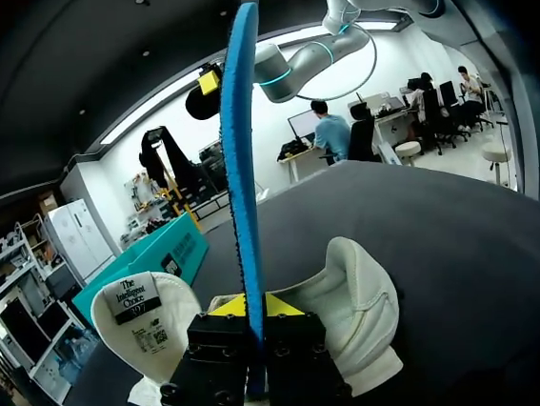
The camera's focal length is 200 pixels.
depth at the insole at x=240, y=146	0.07 meters
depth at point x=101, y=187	2.64 meters
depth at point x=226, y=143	0.07 meters
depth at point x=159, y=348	0.10 meters
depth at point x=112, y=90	2.12 meters
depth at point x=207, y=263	0.52 meters
